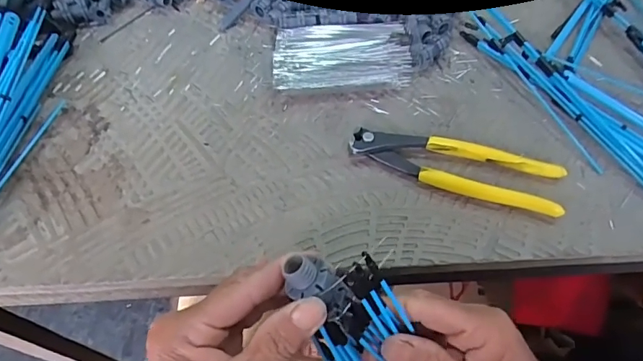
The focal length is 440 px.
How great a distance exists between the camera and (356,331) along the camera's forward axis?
0.761 ft

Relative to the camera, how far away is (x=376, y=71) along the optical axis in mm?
419

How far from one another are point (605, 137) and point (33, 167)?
47.6cm

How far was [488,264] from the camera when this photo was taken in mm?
313

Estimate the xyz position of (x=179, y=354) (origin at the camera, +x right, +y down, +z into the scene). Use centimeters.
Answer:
(-6.3, 7.7, 19.7)

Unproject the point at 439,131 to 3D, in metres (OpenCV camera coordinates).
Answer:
(0.102, -0.043, 0.380)

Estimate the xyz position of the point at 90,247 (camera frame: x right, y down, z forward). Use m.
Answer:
(-0.174, 0.050, 0.334)

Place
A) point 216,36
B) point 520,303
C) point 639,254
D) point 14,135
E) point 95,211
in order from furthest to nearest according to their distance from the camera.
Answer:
1. point 520,303
2. point 216,36
3. point 14,135
4. point 95,211
5. point 639,254

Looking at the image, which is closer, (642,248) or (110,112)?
(642,248)

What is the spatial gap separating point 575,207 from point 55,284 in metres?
0.39

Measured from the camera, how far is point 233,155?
0.38m

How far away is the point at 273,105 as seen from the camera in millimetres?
404

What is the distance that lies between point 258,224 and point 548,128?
0.834 ft

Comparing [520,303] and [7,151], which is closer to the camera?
[7,151]

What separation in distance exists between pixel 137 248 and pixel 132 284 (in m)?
0.03

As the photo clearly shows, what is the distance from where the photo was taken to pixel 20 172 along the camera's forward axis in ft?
1.22

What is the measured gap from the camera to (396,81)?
411 mm

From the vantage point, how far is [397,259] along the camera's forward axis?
31.6 cm

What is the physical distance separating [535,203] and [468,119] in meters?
0.10

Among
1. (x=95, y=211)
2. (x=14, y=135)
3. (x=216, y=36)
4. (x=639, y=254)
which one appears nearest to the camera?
(x=639, y=254)

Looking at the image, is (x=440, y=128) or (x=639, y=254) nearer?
(x=639, y=254)

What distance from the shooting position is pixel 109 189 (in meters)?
0.36

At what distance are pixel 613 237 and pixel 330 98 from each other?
0.25 meters
